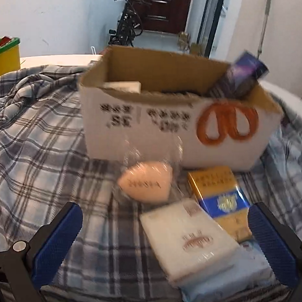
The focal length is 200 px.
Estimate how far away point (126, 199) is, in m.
0.199
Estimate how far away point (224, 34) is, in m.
1.472
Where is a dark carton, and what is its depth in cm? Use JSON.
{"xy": [244, 76], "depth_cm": 24.2}
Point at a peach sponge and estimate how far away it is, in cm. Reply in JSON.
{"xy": [145, 183], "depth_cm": 17.5}
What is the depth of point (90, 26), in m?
1.650
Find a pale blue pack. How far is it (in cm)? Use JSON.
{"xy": [231, 280], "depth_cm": 11.6}
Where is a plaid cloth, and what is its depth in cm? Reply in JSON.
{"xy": [14, 134], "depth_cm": 23.1}
